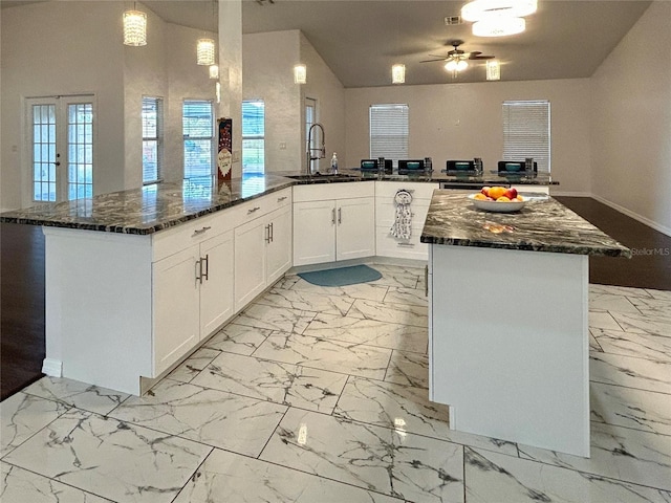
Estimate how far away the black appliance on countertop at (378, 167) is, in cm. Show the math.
Opposite edges: (360, 165), (393, 166)
Real size: about 37.1 cm
Size in the image = sqrt((393 - 360)^2 + (166 - 165)^2) = 33 px
Focal length: about 460 px
Distance from the camera = focal length * real size / size in the image = 460 * 37.1 / 33 = 517.2 cm
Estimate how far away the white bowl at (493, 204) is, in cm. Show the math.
Opposite edges: (470, 201), (525, 204)
Real size: about 27.9 cm
Size in the image = sqrt((525 - 470)^2 + (204 - 201)^2) = 55 px
Distance from the camera = focal length * real size / size in the image = 460 * 27.9 / 55 = 233.3 cm
